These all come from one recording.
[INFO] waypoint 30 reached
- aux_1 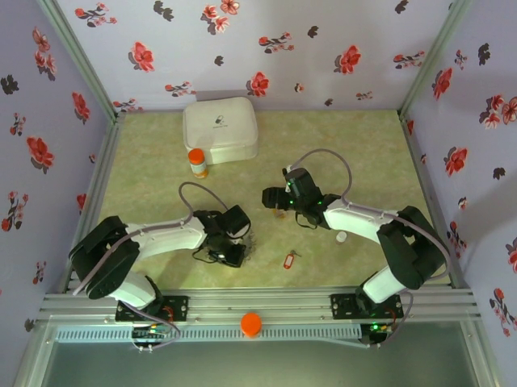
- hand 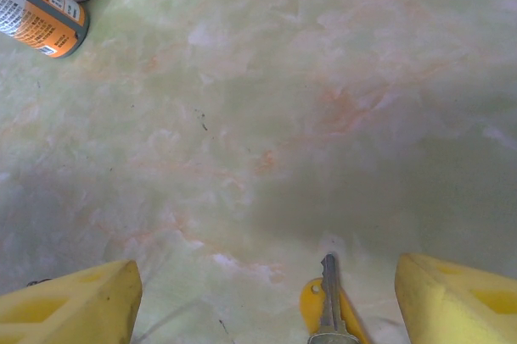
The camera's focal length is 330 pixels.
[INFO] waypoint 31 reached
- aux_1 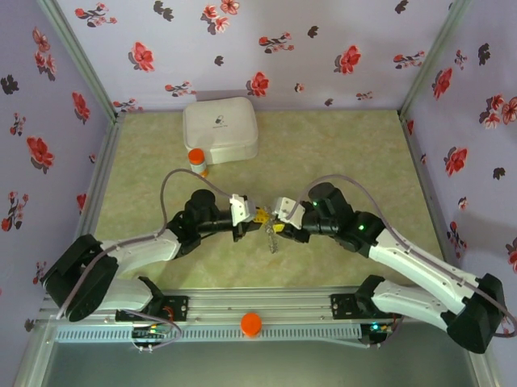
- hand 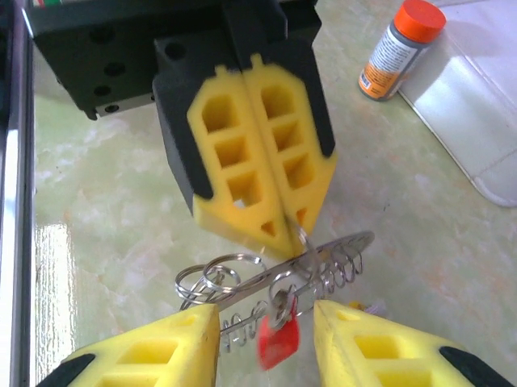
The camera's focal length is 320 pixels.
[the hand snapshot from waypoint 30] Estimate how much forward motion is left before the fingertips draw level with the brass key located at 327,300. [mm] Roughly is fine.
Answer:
37
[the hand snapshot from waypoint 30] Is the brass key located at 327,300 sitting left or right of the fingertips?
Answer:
right
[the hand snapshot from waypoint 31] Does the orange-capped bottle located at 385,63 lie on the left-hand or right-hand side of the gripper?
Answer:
right
